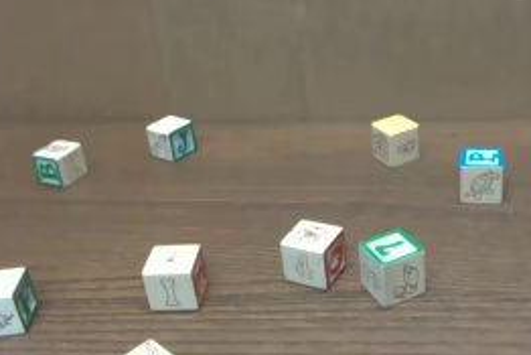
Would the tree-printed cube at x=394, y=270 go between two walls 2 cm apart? Nope.
